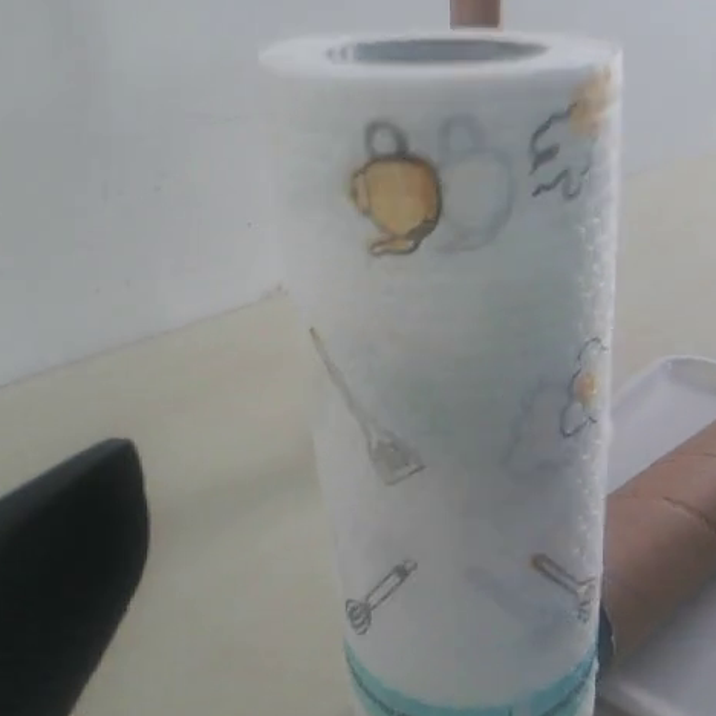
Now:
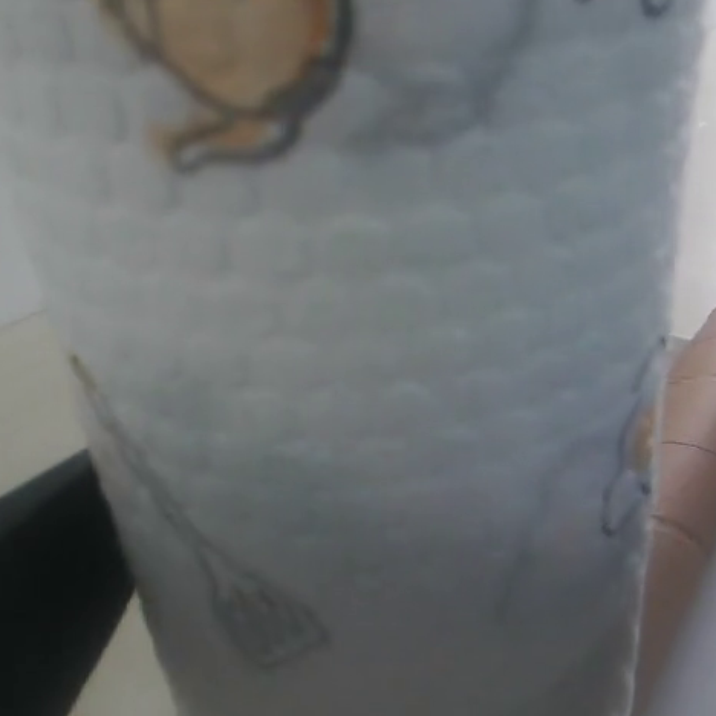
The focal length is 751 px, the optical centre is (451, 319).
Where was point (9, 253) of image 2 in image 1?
[244, 257]
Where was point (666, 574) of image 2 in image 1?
[682, 543]
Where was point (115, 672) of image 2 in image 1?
[287, 553]
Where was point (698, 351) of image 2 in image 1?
out of view
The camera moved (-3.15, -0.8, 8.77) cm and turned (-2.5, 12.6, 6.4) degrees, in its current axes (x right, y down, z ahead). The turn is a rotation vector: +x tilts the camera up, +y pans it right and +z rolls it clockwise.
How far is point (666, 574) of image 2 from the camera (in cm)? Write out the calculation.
Same point in image 1: (682, 543)
Lens distortion: small
With the camera's turn undone = (682, 543) rotated by (2.5, -12.6, -6.4) degrees = (529, 482)
Shift in x = 529 - 666 = -137 px
Pixels from centre = 529 - 451 = 78 px
Depth = (focal length * move right - pixels from centre * move ahead) / shift = (751 * (-3.15) - 78 * 8.77) / (-137) = (-2365.65 - 684.06) / (-137) = -3049.71 / (-137) = 22.3 cm
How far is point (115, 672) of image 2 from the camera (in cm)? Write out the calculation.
Same point in image 1: (287, 553)
Lens distortion: small
With the camera's turn undone = (287, 553) rotated by (2.5, -12.6, -6.4) degrees = (134, 560)
Shift in y = 560 - 672 = -112 px
Pixels from centre = 560 - 319 = 241 px
Depth = (focal length * move down - pixels from centre * move ahead) / shift = (751 * (-0.8) - 241 * 8.77) / (-112) = (-600.8 - 2113.57) / (-112) = -2714.37 / (-112) = 24.2 cm
